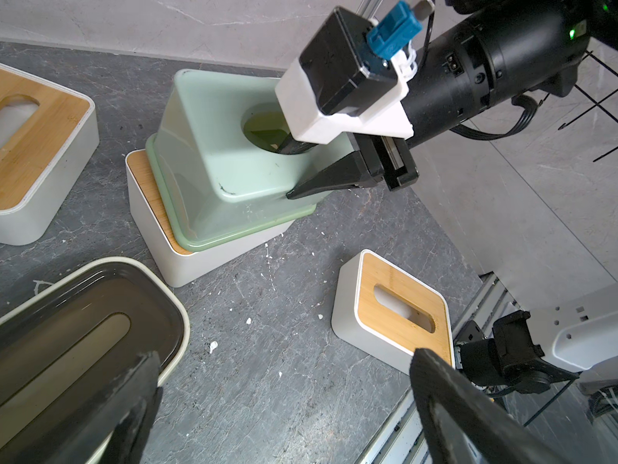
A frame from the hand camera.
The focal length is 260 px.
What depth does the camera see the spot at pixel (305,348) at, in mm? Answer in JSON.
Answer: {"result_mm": 361}
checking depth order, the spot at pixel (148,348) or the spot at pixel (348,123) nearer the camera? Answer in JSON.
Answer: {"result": "spot at pixel (348,123)"}
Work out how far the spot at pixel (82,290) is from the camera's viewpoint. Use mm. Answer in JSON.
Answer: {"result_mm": 210}
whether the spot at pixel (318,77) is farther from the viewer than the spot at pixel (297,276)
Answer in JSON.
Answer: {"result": false}
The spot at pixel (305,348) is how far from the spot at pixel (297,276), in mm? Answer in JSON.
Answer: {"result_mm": 98}
